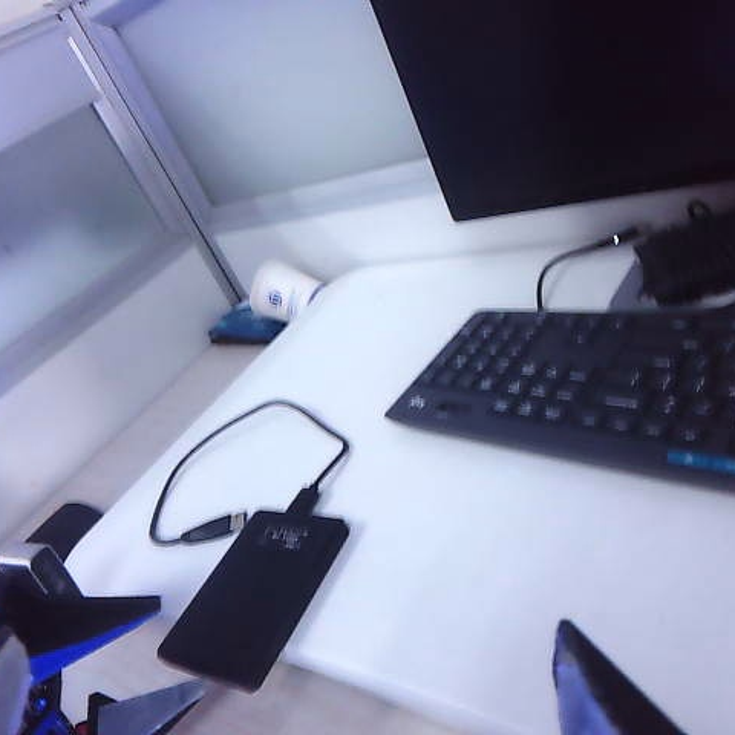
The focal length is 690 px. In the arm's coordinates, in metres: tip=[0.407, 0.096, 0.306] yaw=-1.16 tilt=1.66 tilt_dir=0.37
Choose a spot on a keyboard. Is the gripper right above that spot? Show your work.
Keyboard: at (640, 383)
Where the gripper would land: below the image
Gap right in the image ≈ 0.114 m
Gap up in the image ≈ 0.311 m
Image right, in the arm's axes = (cos(yaw), sin(yaw)) = (cos(-1.16), sin(-1.16)) = (0.399, -0.917)
Image up, in the arm's axes = (-sin(yaw), cos(yaw)) = (0.917, 0.399)
Move = gap right · image right + gap up · image up = 0.114 · (0.399, -0.917) + 0.311 · (0.917, 0.399) = (0.331, 0.020) m
Target = tip + move = (0.407, 0.096) + (0.331, 0.020) = (0.738, 0.116) m
Distance to move = √(0.331² + 0.020²) = 0.332 m
Lined up (within 0.02 m)? 0.332 ≥ 0.02, so no
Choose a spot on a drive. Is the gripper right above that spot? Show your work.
Drive: at (254, 597)
Where the gripper would land: below the image
Gap right in the image ≈ -0.149 m
Gap up in the image ≈ 0.251 m
Image right, in the arm's axes = (cos(yaw), sin(yaw)) = (cos(-1.16), sin(-1.16)) = (0.399, -0.917)
Image up, in the arm's axes = (-sin(yaw), cos(yaw)) = (0.917, 0.399)
Move = gap right · image right + gap up · image up = -0.149 · (0.399, -0.917) + 0.251 · (0.917, 0.399) = (0.171, 0.237) m
Target = tip + move = (0.407, 0.096) + (0.171, 0.237) = (0.578, 0.333) m
Distance to move = √(0.171² + 0.237²) = 0.292 m
Lined up (within 0.02 m)? 0.292 ≥ 0.02, so no
